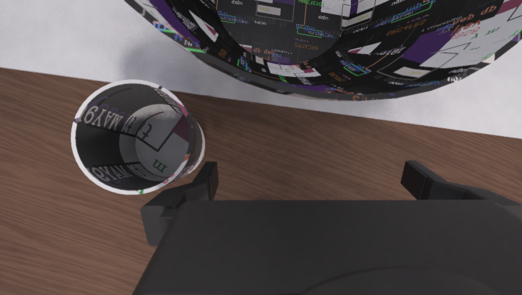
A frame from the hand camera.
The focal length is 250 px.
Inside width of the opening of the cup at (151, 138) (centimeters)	5.5
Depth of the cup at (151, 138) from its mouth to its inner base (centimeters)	7.4
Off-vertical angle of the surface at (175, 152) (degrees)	90
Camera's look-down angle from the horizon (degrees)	83
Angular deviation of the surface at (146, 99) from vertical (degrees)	1
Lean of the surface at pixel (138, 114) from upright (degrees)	1
